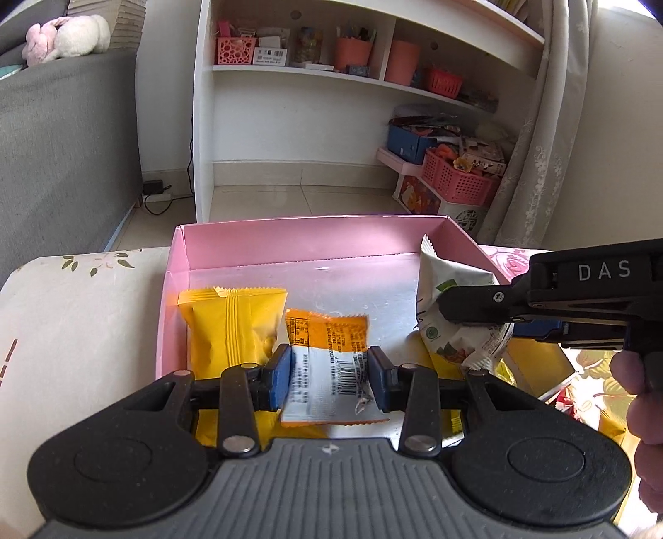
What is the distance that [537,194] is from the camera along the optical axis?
2.198 feet

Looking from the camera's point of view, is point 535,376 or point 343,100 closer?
point 535,376

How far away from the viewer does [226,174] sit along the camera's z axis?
1017 millimetres

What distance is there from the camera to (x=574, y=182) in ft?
2.229

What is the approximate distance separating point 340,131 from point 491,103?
1.881ft

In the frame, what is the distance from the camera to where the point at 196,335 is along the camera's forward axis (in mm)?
159

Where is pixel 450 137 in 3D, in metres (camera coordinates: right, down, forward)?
(0.390, -0.462, 0.855)

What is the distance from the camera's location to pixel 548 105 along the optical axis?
0.539m

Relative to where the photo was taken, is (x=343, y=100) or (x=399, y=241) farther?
(x=343, y=100)

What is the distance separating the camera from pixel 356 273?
10.58 inches

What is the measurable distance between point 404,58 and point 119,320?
0.954 meters

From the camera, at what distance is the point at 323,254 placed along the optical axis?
0.273 m

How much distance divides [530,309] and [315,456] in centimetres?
10.3

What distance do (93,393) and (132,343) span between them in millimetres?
47

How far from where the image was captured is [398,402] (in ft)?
0.335

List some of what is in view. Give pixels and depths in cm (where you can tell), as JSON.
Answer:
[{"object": "pink basket", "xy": [456, 178], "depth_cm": 80.3}, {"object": "orange-and-white packet", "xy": [327, 344], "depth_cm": 14.7}, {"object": "yellow snack packet", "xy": [232, 319], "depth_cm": 15.9}, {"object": "white-and-green packet", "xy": [446, 282], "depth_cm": 15.3}, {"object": "grey sofa", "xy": [62, 145]}, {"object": "open pink box", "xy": [311, 221], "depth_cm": 24.9}]

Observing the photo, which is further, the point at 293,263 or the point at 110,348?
the point at 293,263

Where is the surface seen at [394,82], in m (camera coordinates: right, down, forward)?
(0.198, -0.600, 0.776)
